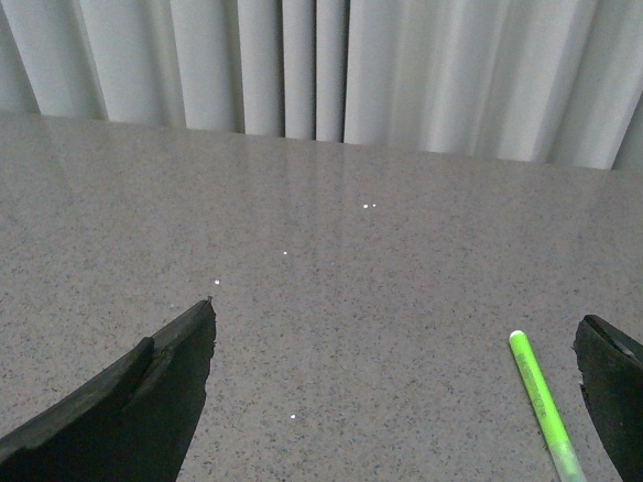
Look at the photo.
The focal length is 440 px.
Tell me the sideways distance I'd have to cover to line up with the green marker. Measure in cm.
right 13.2
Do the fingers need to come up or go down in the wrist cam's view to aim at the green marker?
down
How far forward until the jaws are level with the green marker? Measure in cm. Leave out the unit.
8.8
